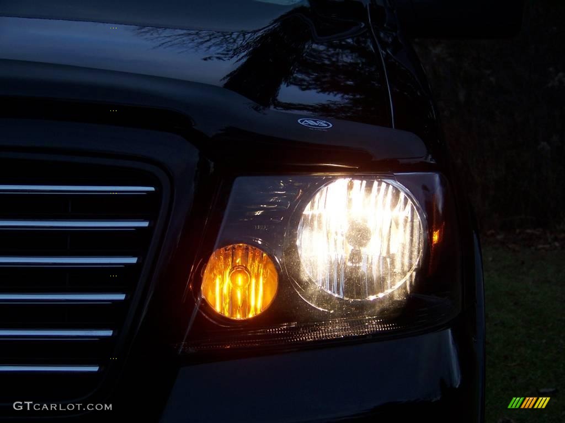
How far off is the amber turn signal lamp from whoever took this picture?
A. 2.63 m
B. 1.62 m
B
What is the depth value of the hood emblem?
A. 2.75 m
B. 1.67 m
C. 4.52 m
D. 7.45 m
B
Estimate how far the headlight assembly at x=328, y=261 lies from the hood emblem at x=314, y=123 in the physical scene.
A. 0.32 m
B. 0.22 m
B
